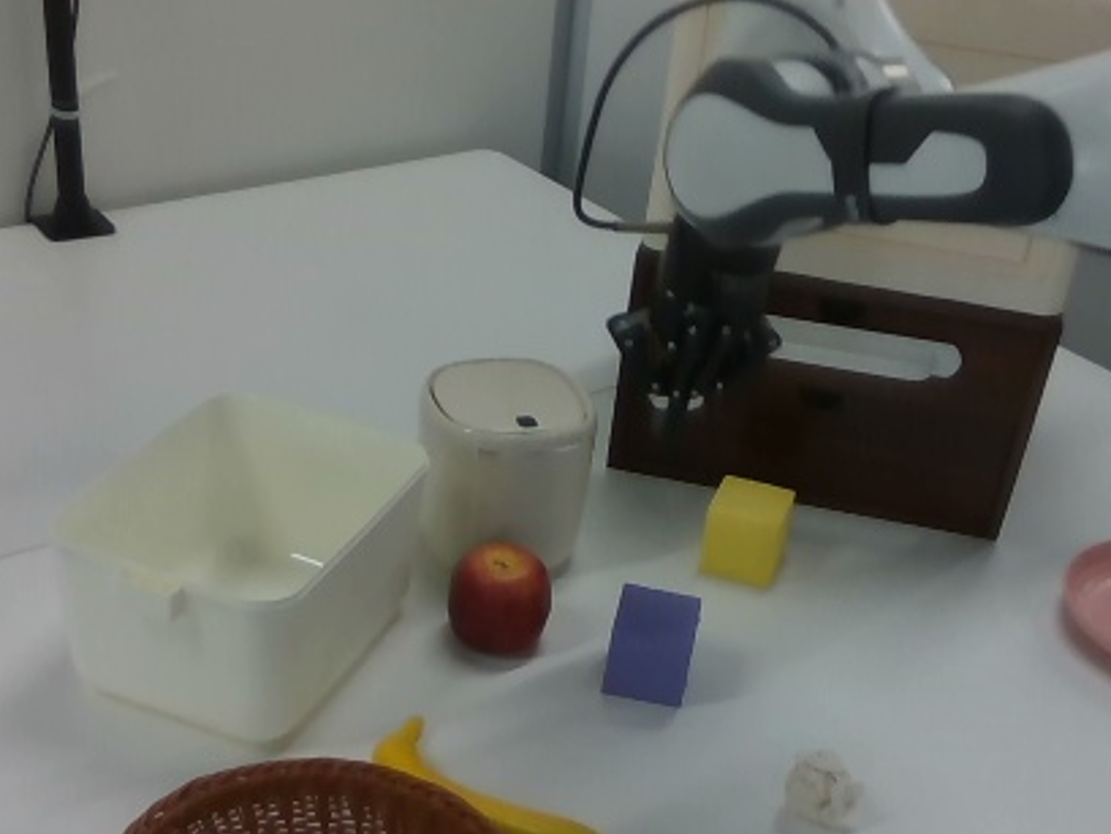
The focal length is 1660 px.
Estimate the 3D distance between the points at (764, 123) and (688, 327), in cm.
25.8
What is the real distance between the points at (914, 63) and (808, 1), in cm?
7.1
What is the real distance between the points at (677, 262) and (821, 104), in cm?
25.0
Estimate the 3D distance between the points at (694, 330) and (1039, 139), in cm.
38.1
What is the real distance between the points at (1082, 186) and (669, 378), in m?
0.422
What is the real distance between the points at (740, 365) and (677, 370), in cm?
4.9
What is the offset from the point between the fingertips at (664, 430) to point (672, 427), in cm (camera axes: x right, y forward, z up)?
0.5, -0.7, 0.1
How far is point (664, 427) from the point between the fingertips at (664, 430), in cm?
1.8
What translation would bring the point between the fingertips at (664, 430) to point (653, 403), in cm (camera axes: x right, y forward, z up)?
-0.9, -2.1, 1.8
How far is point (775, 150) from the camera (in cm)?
85.9
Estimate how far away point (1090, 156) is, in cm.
75.0
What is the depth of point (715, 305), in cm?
108.2
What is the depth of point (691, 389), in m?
1.159
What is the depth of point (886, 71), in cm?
91.9
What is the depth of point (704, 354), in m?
1.141
